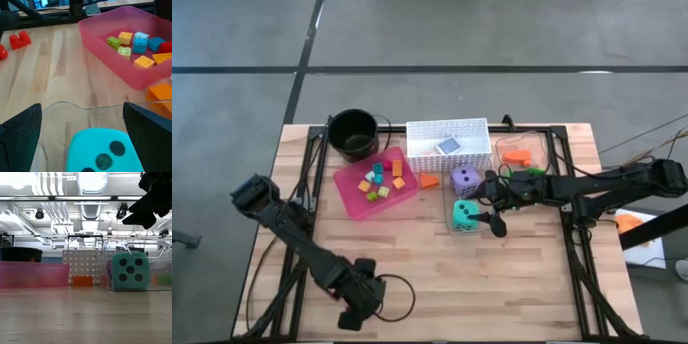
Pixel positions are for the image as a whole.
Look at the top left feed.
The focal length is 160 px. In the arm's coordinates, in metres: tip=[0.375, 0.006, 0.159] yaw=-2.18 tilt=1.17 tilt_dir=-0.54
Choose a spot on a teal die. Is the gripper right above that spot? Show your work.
Teal die: pixel (103, 149)
Where the gripper would land: (93, 159)
Gap right in the picture ≈ 0.012 m
Gap up in the picture ≈ 0.011 m
Picture right, in the arm's axes = (cos(yaw), sin(yaw)) = (cos(-2.18), sin(-2.18)) = (-0.572, -0.820)
Picture up, in the arm's axes = (-sin(yaw), cos(yaw)) = (0.820, -0.572)
Move = gap right * picture right + gap up * picture up = 0.012 * (-0.572, -0.820) + 0.011 * (0.820, -0.572) = (0.002, -0.016) m
Target = tip + move = (0.375, 0.006) + (0.002, -0.016) = (0.377, -0.010) m
Distance to move = sqrt(0.002^2 + (-0.016)^2) = 0.016 m
Lined up (within 0.02 m)? 0.016 < 0.02, so yes
